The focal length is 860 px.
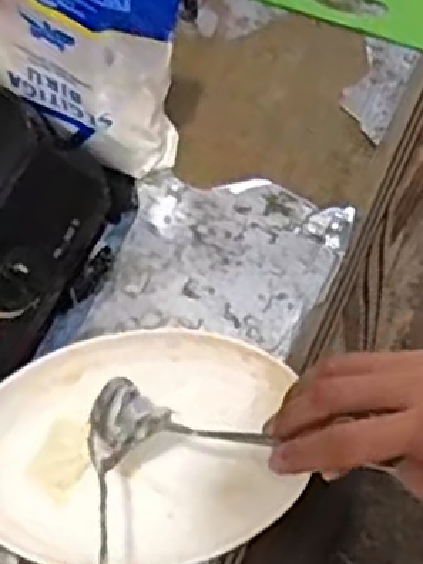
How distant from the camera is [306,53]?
0.751 meters

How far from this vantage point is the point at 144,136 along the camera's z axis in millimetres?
678

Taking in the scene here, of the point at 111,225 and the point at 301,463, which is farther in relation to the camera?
the point at 111,225

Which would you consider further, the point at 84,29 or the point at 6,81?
the point at 6,81

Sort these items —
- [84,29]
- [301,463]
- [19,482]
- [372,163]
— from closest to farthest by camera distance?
1. [301,463]
2. [84,29]
3. [19,482]
4. [372,163]

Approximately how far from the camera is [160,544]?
60.8 cm

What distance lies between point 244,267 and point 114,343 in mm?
119

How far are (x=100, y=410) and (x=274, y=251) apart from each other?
22.0cm

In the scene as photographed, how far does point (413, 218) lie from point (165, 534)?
105.3 centimetres

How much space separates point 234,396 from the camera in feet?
2.087

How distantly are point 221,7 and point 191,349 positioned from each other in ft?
1.110

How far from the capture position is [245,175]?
0.714 metres

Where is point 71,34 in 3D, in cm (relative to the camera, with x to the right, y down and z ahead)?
(-9.2, -16.5, 58.0)

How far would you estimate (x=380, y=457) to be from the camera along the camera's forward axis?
1.272 feet

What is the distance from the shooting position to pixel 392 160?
705 mm

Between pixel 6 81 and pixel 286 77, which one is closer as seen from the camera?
pixel 6 81

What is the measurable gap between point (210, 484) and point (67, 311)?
17.6 centimetres

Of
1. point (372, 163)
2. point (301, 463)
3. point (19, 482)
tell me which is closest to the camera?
point (301, 463)

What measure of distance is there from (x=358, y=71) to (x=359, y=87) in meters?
0.016

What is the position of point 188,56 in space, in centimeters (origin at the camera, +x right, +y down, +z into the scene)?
(-2.0, -20.0, 75.8)

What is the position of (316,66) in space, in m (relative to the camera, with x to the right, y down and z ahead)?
(0.092, -0.189, 0.741)

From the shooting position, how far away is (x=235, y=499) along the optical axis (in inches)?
23.90

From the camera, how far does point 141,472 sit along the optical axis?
62.8cm
